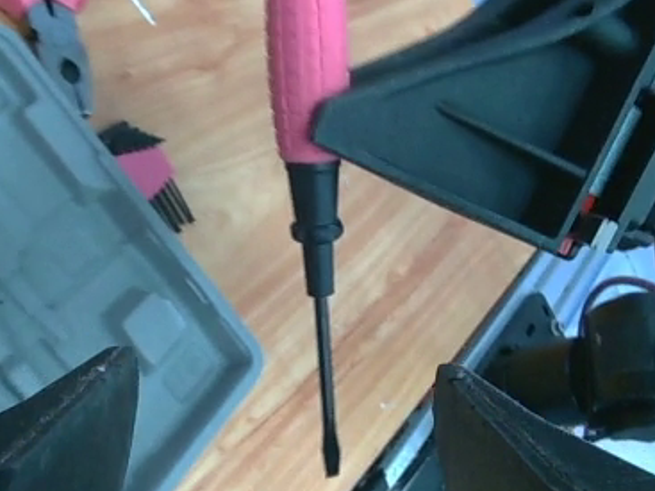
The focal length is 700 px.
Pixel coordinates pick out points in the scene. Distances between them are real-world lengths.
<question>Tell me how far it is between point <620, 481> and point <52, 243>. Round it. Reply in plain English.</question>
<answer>The distance is about 27 cm.</answer>
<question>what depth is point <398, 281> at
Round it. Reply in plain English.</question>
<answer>Roughly 48 cm from the viewpoint.</answer>
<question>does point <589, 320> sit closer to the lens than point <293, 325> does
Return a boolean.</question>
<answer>False</answer>
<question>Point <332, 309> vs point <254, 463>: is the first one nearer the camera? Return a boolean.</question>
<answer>False</answer>
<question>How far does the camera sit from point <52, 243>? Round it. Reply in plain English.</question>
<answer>Approximately 30 cm.</answer>
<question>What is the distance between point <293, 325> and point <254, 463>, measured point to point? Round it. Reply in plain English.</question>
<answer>About 8 cm, straight-line.</answer>
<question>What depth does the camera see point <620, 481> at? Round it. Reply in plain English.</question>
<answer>The camera is 8 cm from point <620, 481>.</answer>
